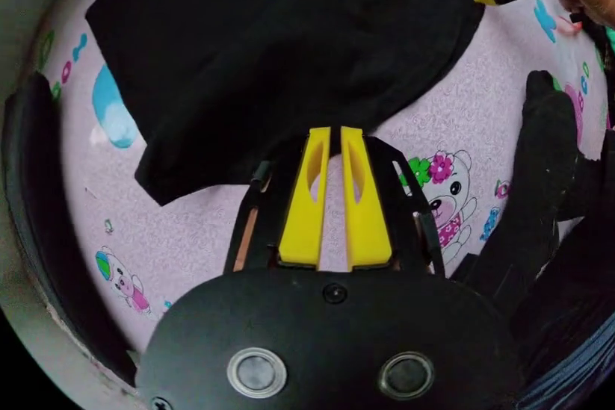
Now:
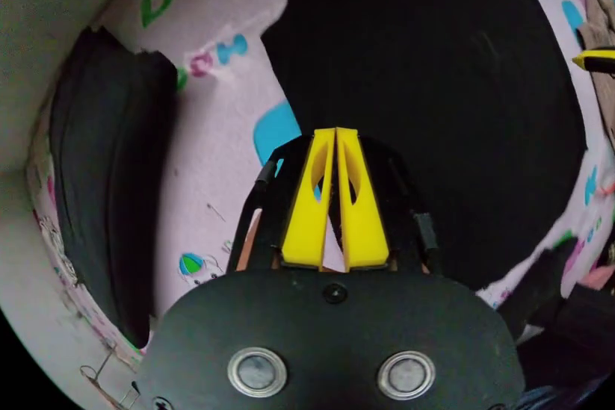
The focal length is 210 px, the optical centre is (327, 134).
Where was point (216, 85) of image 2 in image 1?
[73, 79]
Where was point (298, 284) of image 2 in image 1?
on the gripper
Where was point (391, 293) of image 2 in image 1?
on the gripper
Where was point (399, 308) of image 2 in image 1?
on the gripper
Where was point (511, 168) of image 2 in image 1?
[370, 0]
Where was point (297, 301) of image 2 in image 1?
on the gripper
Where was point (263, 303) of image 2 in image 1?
on the gripper
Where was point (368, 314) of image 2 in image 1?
on the gripper
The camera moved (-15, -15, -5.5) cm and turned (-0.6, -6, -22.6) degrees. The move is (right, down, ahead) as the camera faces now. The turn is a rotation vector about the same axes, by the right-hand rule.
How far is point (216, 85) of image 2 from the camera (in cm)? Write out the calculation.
Match in image 1: (73, 79)
Lens distortion: too large to triangulate
Depth by eye ≈ 24.1 cm
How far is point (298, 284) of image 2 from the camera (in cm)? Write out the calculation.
Match in image 1: it moves with the camera, so can't triangulate
Depth by eye ≈ 4.8 cm
